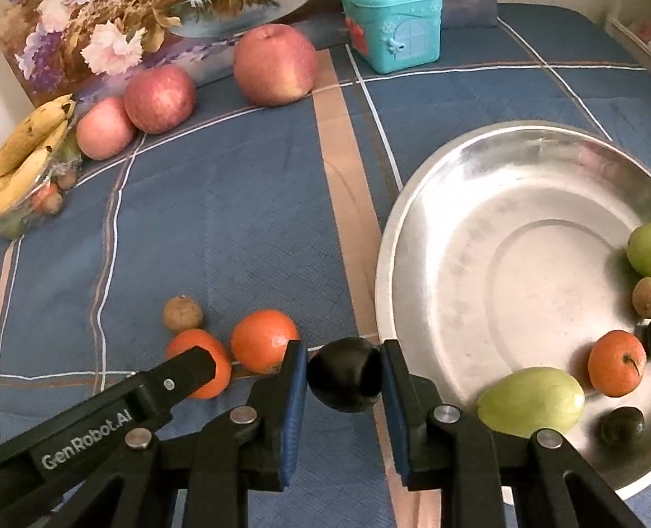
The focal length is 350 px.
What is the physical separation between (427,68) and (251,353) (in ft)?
0.942

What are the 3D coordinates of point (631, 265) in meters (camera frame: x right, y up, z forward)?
(0.205, -0.001, 0.164)

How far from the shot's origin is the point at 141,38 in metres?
0.281

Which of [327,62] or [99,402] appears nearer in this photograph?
[99,402]

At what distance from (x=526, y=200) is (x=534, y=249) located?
0.036m

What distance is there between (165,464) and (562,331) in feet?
0.656

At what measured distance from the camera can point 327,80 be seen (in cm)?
29.2

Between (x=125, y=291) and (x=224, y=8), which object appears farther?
(x=224, y=8)

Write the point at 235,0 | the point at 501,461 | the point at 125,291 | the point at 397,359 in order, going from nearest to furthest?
1. the point at 501,461
2. the point at 397,359
3. the point at 125,291
4. the point at 235,0

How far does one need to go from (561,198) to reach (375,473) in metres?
0.210

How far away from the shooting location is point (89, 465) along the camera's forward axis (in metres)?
0.065

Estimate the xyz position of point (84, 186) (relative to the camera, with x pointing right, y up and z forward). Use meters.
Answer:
(-0.274, 0.087, 0.314)

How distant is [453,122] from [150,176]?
267 mm

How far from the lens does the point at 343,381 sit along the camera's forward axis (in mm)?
106

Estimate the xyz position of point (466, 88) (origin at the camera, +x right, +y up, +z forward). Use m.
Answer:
(0.122, 0.154, 0.254)

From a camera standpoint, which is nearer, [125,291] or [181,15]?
[125,291]

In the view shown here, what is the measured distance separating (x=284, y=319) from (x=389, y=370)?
0.090 metres

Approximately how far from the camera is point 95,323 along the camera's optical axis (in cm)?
23.1

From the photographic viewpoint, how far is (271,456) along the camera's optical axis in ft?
0.220

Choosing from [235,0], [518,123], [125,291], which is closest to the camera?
[518,123]

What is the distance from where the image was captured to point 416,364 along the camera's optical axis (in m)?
0.157

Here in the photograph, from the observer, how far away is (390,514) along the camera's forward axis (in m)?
0.142

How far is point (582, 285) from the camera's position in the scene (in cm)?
17.0
